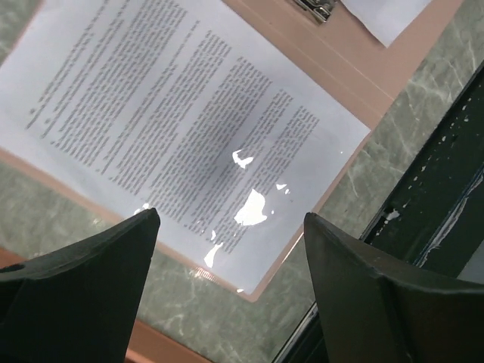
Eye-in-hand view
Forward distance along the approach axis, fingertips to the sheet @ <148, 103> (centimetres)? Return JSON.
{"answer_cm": 14.0}
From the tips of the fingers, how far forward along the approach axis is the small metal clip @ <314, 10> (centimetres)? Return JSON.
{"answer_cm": 21.7}
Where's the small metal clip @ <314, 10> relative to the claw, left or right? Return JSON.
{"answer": "right"}
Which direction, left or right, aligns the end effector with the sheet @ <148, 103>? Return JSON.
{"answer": "left"}
